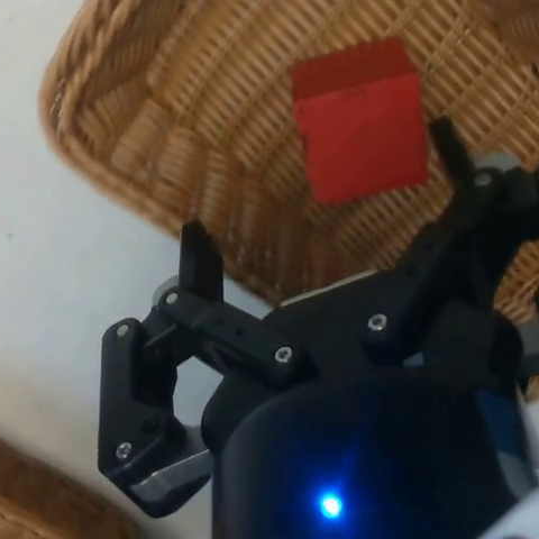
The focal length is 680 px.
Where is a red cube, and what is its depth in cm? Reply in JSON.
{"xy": [357, 96], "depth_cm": 26.4}
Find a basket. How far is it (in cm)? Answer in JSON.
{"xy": [167, 92], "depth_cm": 32.7}
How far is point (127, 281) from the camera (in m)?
0.414
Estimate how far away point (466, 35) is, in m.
0.309
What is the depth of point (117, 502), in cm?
55.2
